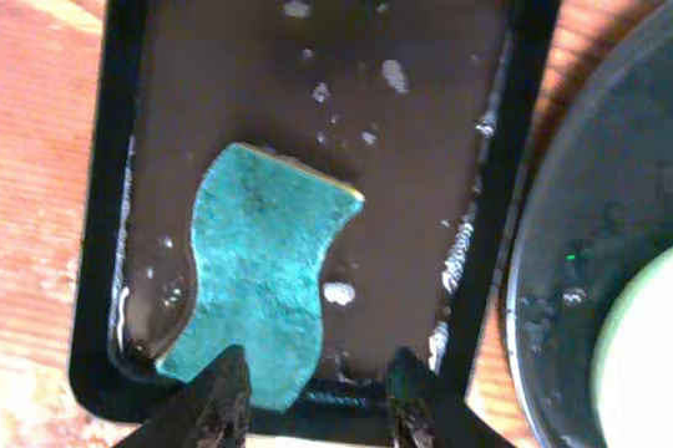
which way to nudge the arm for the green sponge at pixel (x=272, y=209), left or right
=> left
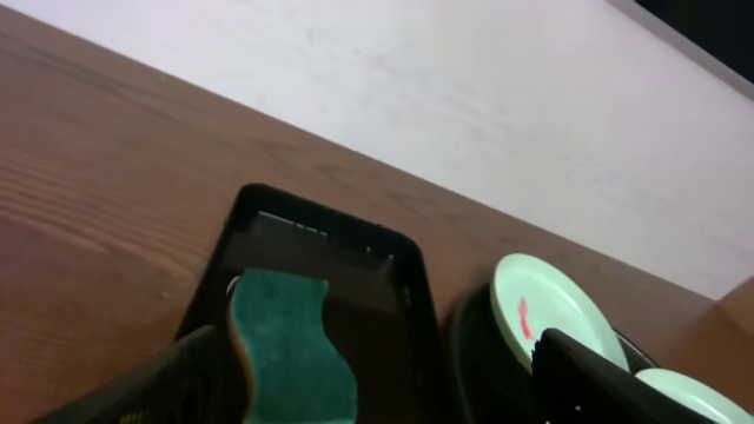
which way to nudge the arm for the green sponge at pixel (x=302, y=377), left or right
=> left
